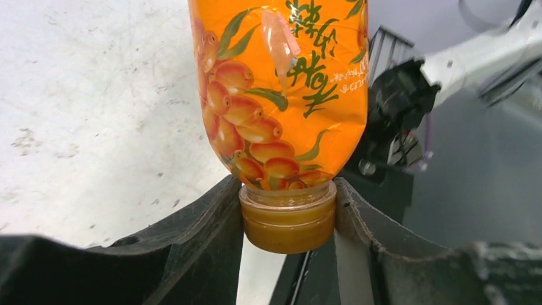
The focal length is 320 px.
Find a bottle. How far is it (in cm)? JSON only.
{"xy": [280, 18], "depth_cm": 8.8}
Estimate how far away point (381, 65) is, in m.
0.67
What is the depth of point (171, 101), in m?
0.47
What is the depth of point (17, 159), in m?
0.36
